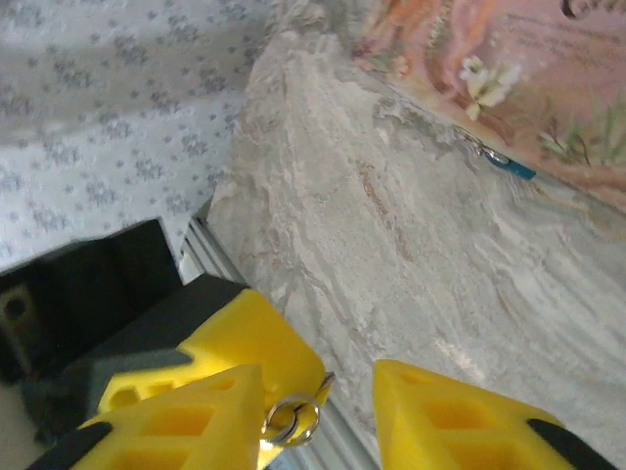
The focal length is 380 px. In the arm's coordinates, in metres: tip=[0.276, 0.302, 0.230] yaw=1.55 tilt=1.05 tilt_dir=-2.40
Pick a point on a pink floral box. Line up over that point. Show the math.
Pink floral box: at (528, 88)
Where the gripper would land: (594, 343)
Gap right in the picture ≈ 0.017 m (as if seen from straight overhead; perspective puts the point's pixel left of the landing spot)
Gap up in the picture ≈ 0.124 m
Picture right, in the arm's axes = (cos(yaw), sin(yaw)) = (cos(1.55), sin(1.55)) = (0.021, 1.000)
Picture up, in the arm's axes = (-sin(yaw), cos(yaw)) = (-1.000, 0.021)
Move = gap right × picture right + gap up × picture up = 0.017 × (0.021, 1.000) + 0.124 × (-1.000, 0.021) = (-0.124, 0.020) m
New position = tip + move = (0.276, 0.302) + (-0.124, 0.020) = (0.152, 0.322) m
Length of the move = √((-0.124)² + 0.020²) = 0.126 m
Lined up before the move (within 0.02 m)? 0.126 ≥ 0.02, so no
